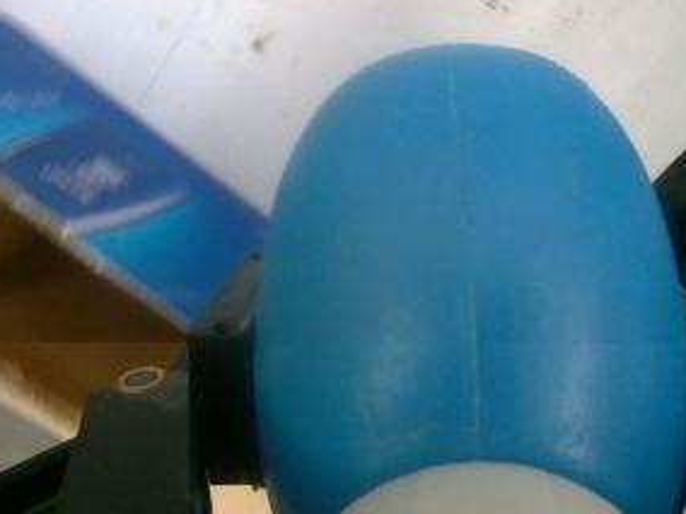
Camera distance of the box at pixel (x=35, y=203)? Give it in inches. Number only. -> 8.1
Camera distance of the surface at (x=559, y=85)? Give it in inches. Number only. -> 3.2
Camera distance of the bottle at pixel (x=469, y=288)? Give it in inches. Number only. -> 2.5
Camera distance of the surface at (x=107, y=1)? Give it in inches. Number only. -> 12.8
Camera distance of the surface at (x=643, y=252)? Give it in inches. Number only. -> 2.7
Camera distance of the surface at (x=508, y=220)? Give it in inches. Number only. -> 2.6
